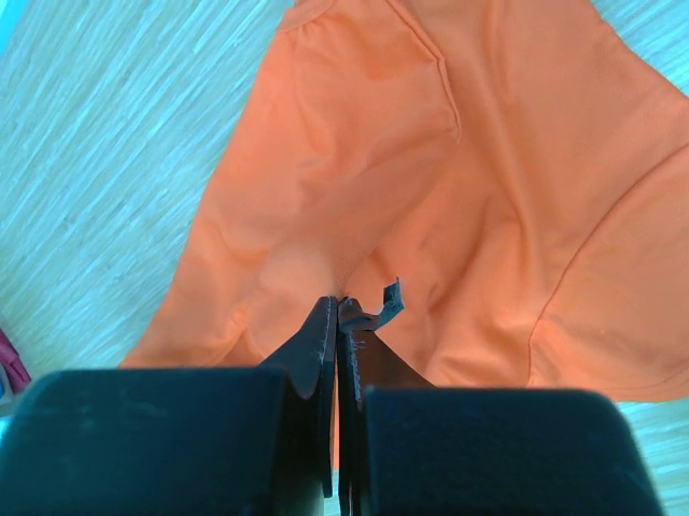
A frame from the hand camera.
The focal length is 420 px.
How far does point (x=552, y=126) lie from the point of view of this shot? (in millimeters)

242 mm

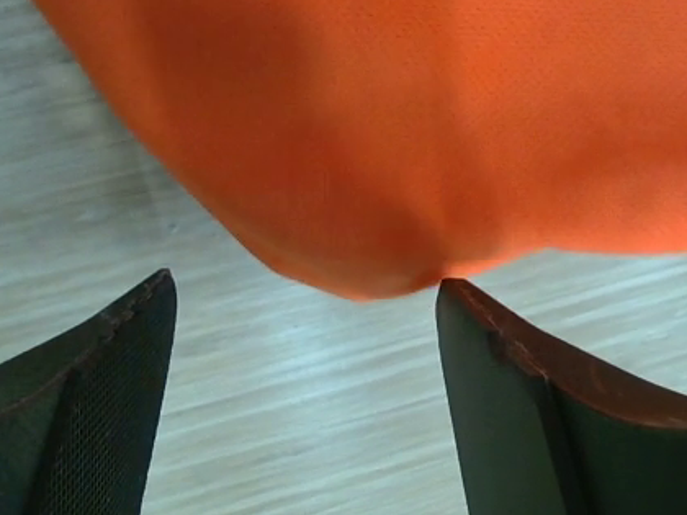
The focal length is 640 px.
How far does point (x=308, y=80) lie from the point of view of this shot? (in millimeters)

136 mm

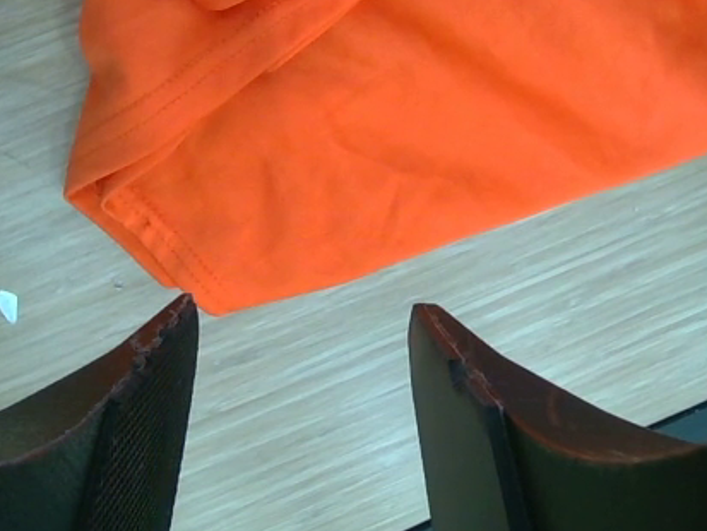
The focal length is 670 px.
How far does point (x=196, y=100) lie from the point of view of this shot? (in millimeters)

232 mm

